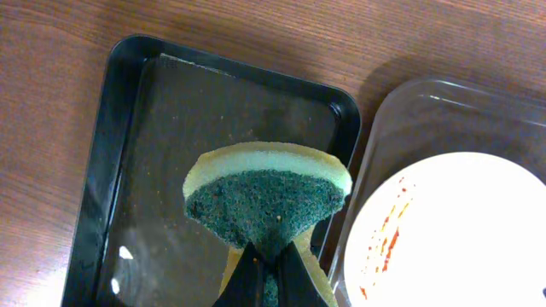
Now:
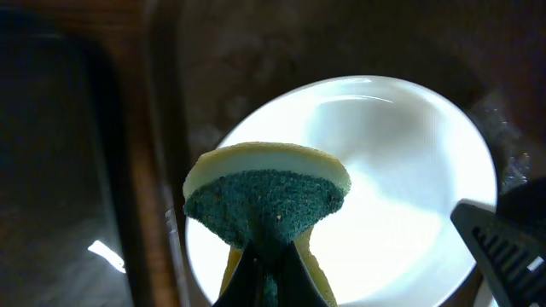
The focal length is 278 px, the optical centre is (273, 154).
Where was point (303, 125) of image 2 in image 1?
[441, 194]
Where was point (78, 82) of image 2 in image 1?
[310, 127]
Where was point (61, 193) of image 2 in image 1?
hidden
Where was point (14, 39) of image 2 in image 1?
[285, 93]
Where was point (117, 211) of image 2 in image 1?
hidden
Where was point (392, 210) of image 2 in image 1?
[485, 273]
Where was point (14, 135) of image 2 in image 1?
hidden
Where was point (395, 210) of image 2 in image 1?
[487, 273]
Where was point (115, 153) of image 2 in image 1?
hidden
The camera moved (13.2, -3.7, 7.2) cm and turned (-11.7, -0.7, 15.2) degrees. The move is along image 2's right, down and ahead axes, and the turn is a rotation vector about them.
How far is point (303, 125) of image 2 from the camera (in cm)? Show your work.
Match in image 1: (441, 194)
Lens distortion: small
Without the rotation = (441, 194) rotated by (11.7, 0.7, -15.2) degrees = (444, 91)
Disparity in x = 444 − 303 = 141 px
Pixels from centre = 444 − 273 = 171 px
Depth = (focal length × move right − pixels from centre × move ahead) / disparity = (278 × 13.2 − 171 × 7.2) / 141 = (3669.6 − 1231.2) / 141 = 2438.4 / 141 = 17.3 cm
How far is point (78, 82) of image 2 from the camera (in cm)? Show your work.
Match in image 1: (310, 127)
Lens distortion: small
Without the rotation = (310, 127) rotated by (11.7, 0.7, -15.2) degrees = (299, 58)
Disparity in x = 299 − 78 = 221 px
Pixels from centre = 299 − 273 = 26 px
Depth = (focal length × move right − pixels from centre × move ahead) / disparity = (278 × 13.2 − 26 × 7.2) / 221 = (3669.6 − 187.2) / 221 = 3482.4 / 221 = 15.8 cm
